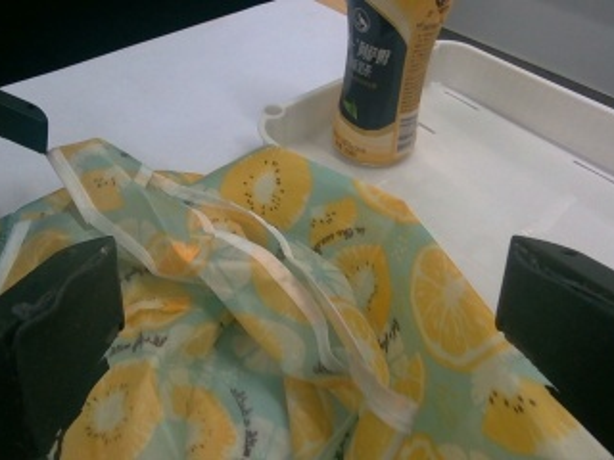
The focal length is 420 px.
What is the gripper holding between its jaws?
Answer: Nothing is clearly gripped, though the jaws are open around a fruit-print bag.
i need the depth for the spot at (576, 50)
Give it in inches.
Answer: About 57.8 inches
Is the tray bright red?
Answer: No, the tray is white.
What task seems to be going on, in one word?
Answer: Bagging
